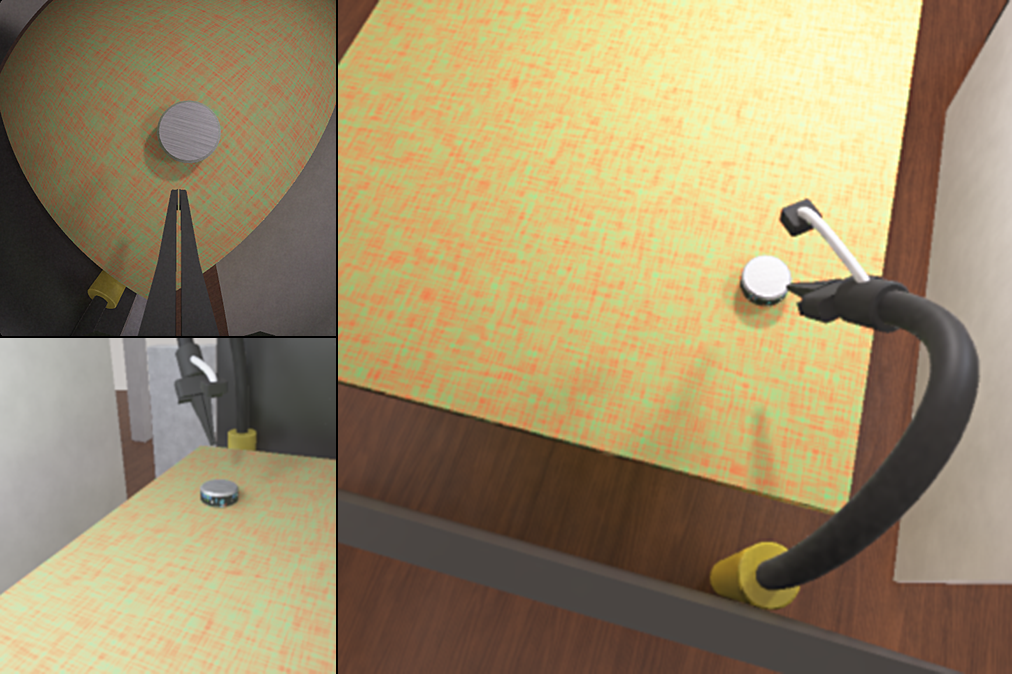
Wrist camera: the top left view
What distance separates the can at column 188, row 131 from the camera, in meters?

0.190

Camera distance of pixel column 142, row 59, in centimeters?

22.1

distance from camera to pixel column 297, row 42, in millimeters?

163

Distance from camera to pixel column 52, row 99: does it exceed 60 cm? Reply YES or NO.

NO

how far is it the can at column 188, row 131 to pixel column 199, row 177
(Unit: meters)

0.075

